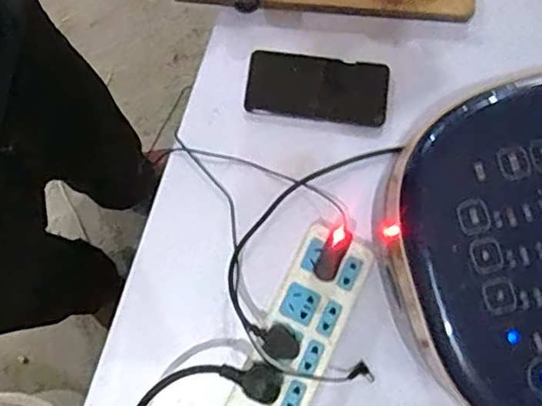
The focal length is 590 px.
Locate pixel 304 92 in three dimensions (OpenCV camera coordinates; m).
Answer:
(0.040, -0.132, 0.688)

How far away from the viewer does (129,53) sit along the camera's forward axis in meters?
1.477

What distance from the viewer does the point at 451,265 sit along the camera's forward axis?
0.424 meters

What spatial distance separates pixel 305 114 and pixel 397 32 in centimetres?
15.5

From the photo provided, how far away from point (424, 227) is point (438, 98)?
0.907ft

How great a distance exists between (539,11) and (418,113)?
210 mm

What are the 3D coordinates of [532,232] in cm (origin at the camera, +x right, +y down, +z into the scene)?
(18.6, 2.0, 41.9)

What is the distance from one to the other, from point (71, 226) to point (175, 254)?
2.678 ft

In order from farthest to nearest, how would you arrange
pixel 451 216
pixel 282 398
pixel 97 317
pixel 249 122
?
pixel 97 317 → pixel 249 122 → pixel 282 398 → pixel 451 216

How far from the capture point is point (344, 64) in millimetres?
683

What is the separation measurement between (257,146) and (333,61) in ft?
0.456

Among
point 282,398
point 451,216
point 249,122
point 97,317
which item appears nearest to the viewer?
point 451,216

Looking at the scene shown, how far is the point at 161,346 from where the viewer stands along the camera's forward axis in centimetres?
66.2

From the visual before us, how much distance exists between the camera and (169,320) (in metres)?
0.664

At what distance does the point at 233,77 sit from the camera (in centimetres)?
68.5

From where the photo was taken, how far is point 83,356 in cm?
139.0

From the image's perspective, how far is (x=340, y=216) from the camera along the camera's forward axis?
2.136ft

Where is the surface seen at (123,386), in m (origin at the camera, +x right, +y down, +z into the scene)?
(-0.155, 0.190, 0.653)

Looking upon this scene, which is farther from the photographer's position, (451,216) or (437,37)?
(437,37)

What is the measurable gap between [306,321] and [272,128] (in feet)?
0.713

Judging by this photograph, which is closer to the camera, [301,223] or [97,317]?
[301,223]

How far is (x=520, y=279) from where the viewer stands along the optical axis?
0.415 meters
